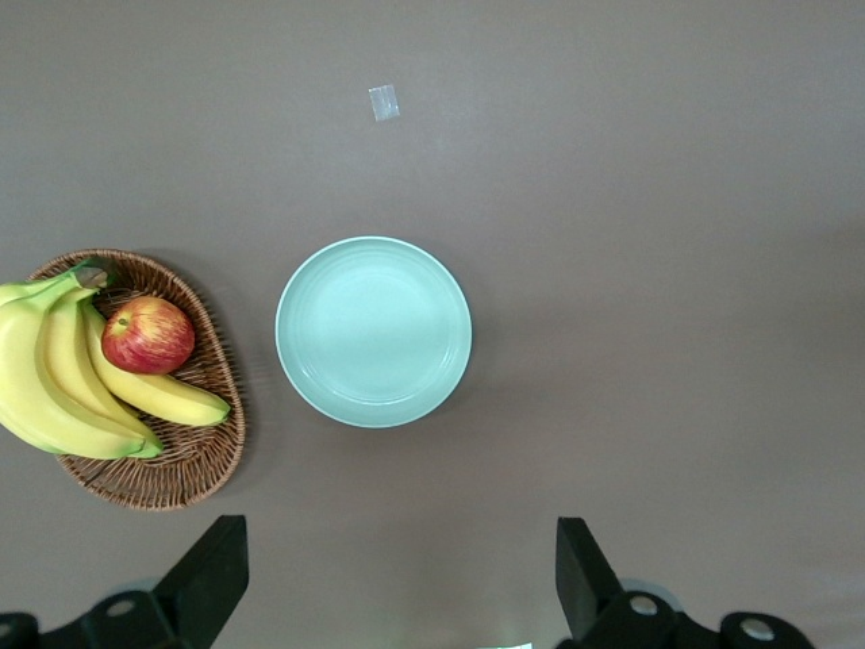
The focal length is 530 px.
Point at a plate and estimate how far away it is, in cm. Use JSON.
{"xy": [373, 321], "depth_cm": 54.6}
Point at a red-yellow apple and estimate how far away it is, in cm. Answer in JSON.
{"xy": [149, 338], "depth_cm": 47.5}
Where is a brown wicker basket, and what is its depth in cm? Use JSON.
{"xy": [199, 459], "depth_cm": 56.7}
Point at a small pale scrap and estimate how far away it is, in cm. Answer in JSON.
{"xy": [385, 108], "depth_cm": 50.6}
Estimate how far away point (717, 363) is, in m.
0.569
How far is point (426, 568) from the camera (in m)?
0.617
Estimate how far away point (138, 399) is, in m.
0.512
